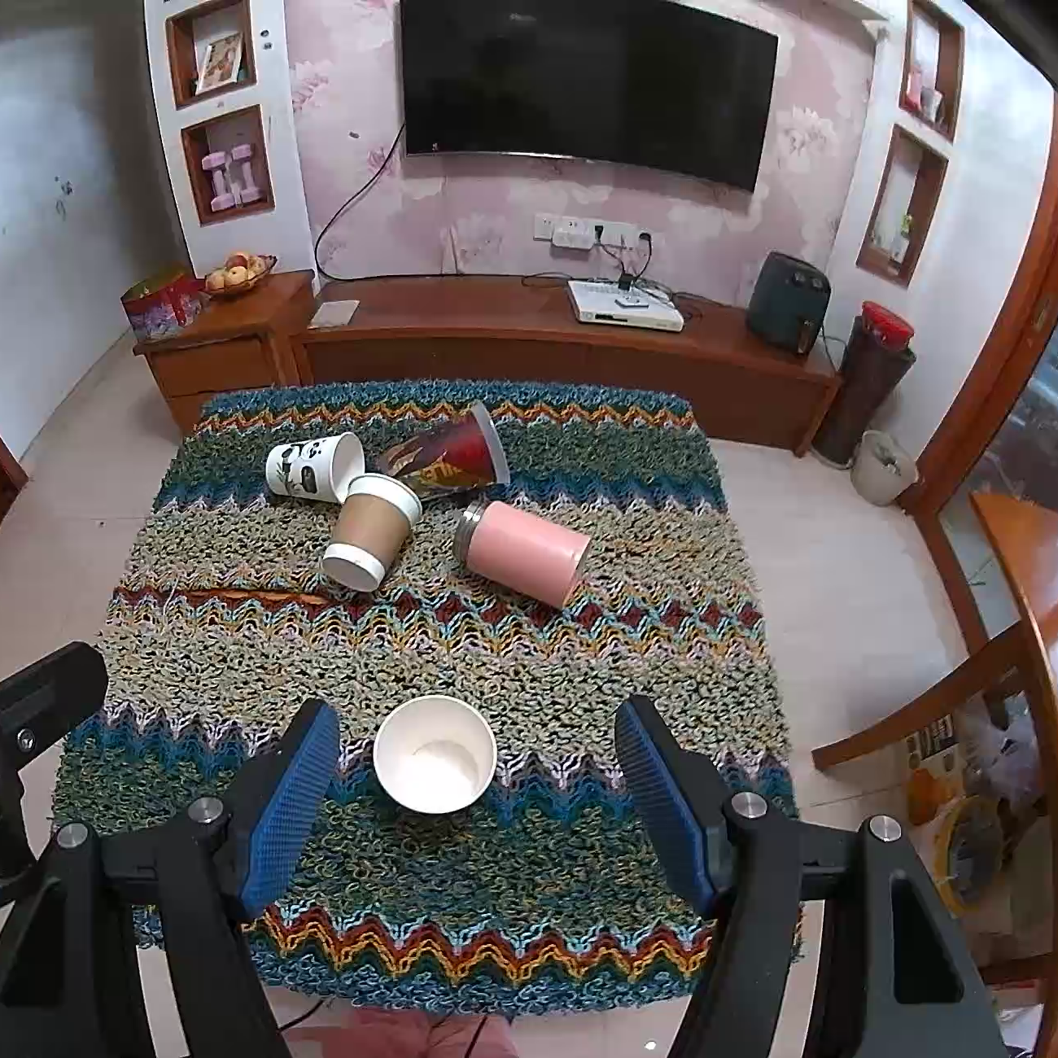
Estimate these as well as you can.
Query: Please report the distance between the lens and the knitted cloth seen at 532,902. Give it in cm. Answer in a sentence.
Result: Judging by eye, the knitted cloth seen at 532,902 is 30.0cm from the camera.
Query: How wide does the pink tumbler seen at 518,548 measure in cm? Answer in a sentence.
Result: The physical width of the pink tumbler seen at 518,548 comes out to 6.2cm.
Query: What is the length of the pink tumbler seen at 518,548 at its widest or tallest, whichever is longer in cm? Answer in a sentence.
Result: Measured along its longest side, the pink tumbler seen at 518,548 is about 10.8cm.
Query: Where along the depth axis is the black appliance seen at 789,299, counting from the camera in cm? Answer in a sentence.
Result: The camera sees the black appliance seen at 789,299 at a depth of 117.1cm.
